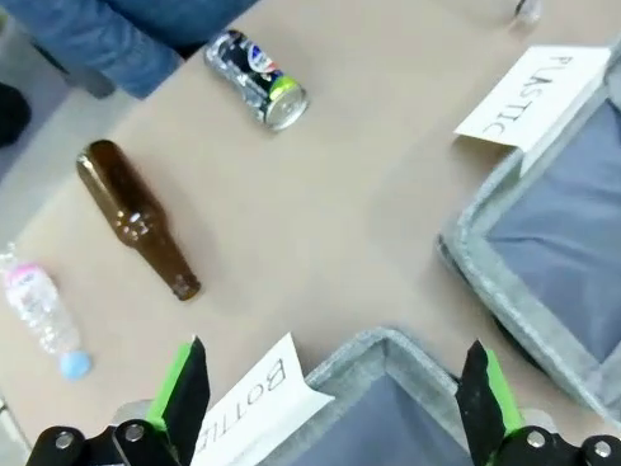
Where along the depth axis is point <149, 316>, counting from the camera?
446 mm

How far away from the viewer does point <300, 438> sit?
387 mm

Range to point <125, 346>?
445 mm

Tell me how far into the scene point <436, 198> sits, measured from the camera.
411 mm

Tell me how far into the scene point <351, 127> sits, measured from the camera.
441 mm

